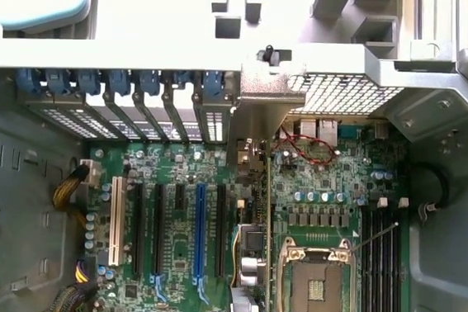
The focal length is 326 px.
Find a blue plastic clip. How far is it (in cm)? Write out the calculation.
Location: (119, 83)
Edge pixels: (108, 84), (130, 80)
Span in the image = sqrt((130 - 108)^2 + (84 - 80)^2) = 22 px
Physical span ≈ 1.4 cm
Distance from the camera = focal length * physical span / span in the image = 326 * 1.4 / 22 = 20.7 cm
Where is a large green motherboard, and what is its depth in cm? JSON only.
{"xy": [176, 272], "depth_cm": 32.3}
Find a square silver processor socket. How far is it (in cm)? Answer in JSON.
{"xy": [314, 288], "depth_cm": 31.8}
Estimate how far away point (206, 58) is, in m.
0.18
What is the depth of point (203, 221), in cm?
31.9
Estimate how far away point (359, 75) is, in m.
0.18
